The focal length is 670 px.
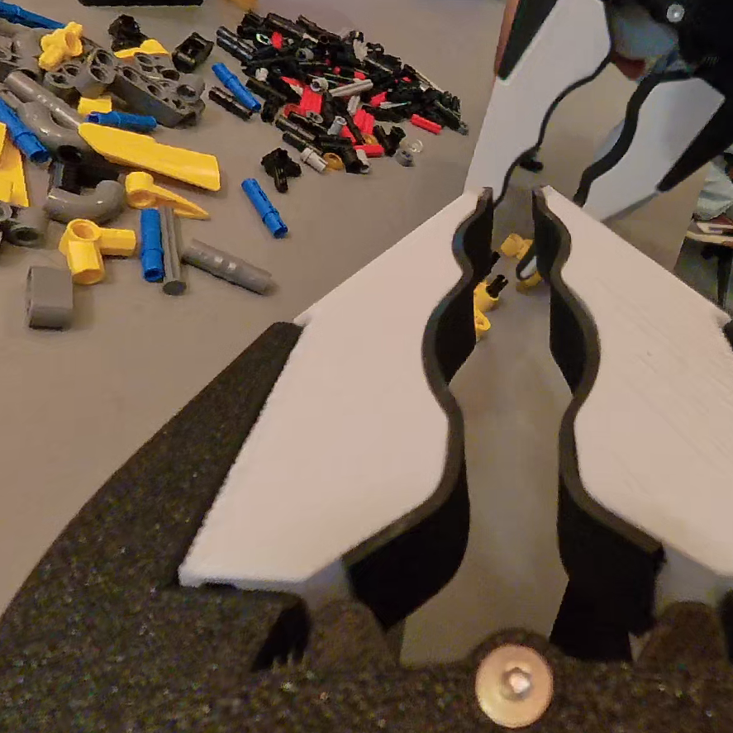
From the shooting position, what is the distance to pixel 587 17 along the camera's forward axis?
20.0 centimetres

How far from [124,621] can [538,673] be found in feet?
0.123

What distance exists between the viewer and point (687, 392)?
3.10 inches

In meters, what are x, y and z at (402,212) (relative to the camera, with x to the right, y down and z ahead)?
(0.017, -0.065, 0.271)

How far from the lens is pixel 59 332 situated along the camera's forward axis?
177 mm

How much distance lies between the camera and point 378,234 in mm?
254

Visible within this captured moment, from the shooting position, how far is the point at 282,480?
0.079m

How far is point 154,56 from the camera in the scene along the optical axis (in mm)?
243

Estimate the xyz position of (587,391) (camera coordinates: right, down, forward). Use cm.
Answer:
(2.9, 0.3, 8.2)

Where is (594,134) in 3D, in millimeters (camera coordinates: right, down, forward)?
(167, -170, 443)

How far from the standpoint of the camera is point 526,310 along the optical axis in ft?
0.881

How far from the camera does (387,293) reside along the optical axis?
0.336 ft

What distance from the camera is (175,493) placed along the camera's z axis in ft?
0.264
